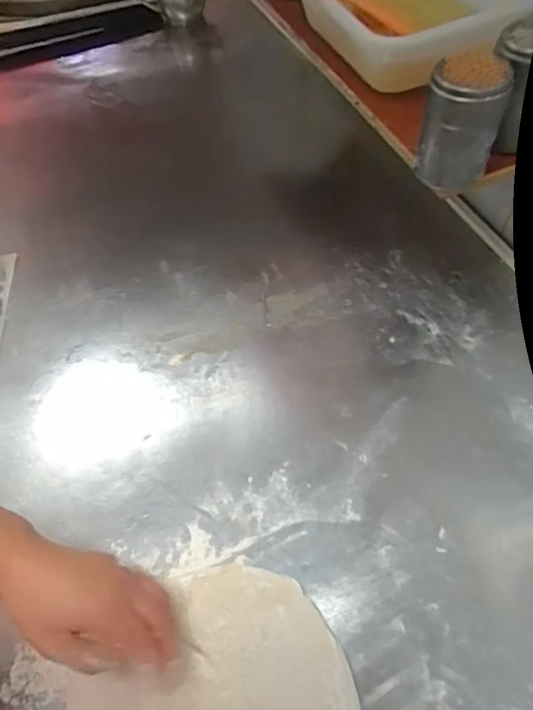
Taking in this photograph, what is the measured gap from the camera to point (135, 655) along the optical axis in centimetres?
35.2

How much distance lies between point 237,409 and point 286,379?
2.62 inches

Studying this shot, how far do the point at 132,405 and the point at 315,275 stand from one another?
294 mm

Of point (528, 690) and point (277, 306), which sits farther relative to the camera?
point (277, 306)

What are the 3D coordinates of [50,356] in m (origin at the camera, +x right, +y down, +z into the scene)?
(-0.272, 0.002, 0.615)

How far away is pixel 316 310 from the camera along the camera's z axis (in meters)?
0.624

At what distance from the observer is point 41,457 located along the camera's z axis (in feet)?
1.760

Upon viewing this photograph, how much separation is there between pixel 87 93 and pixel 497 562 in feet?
3.506

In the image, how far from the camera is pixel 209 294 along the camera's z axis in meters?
0.667

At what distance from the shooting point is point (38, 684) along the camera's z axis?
41.3cm

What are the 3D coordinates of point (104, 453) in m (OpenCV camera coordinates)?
(-0.179, 0.109, 0.541)

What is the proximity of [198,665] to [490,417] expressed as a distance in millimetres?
377

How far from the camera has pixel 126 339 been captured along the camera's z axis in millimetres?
634

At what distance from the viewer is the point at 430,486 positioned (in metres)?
0.491

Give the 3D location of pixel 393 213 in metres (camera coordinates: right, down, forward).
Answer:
(0.198, -0.220, 0.759)

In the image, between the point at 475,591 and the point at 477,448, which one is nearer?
the point at 475,591

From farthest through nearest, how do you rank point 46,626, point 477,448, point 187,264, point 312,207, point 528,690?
point 312,207 > point 187,264 > point 477,448 > point 528,690 > point 46,626

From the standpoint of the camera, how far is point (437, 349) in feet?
1.919

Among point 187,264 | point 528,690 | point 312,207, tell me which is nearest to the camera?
point 528,690

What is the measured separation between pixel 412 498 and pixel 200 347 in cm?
30.3

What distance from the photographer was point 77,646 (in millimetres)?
342

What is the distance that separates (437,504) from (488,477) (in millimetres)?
64

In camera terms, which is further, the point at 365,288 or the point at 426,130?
the point at 365,288
